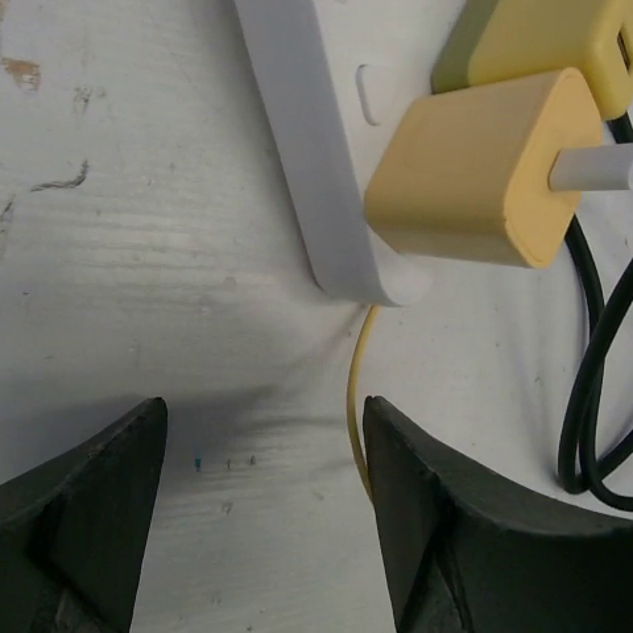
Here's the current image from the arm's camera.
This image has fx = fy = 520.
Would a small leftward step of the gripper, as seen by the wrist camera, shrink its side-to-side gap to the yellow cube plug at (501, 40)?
no
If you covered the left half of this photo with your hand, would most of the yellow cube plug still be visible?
yes
